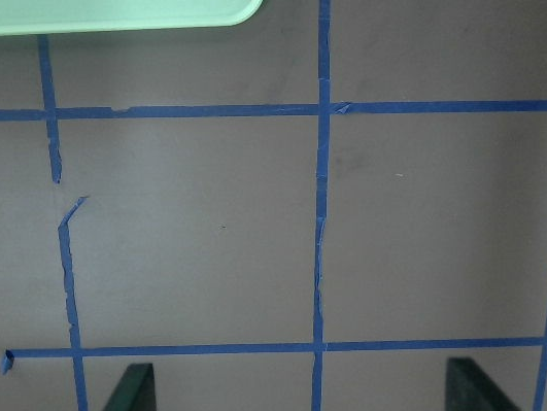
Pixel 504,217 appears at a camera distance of 46.6 cm.
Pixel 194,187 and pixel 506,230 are 30.3 cm apart.
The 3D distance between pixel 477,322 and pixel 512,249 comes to 8.3 cm.
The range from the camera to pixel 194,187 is 44.2 cm.
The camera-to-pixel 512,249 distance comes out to 47.5 cm.
